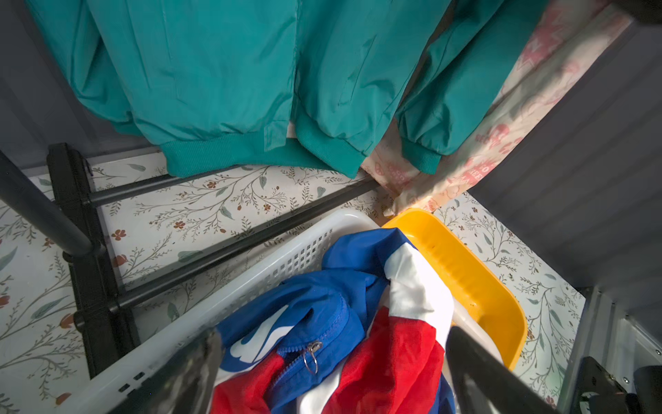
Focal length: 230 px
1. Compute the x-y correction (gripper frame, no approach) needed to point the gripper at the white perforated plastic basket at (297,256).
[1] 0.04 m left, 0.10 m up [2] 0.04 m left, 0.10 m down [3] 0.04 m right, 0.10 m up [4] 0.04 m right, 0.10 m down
2
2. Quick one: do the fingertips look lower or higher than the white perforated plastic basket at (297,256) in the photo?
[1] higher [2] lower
2
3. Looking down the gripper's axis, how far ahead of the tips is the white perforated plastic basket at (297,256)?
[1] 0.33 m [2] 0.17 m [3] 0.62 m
2
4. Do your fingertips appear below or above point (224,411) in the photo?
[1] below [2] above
2
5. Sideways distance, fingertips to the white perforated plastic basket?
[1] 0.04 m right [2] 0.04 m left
2
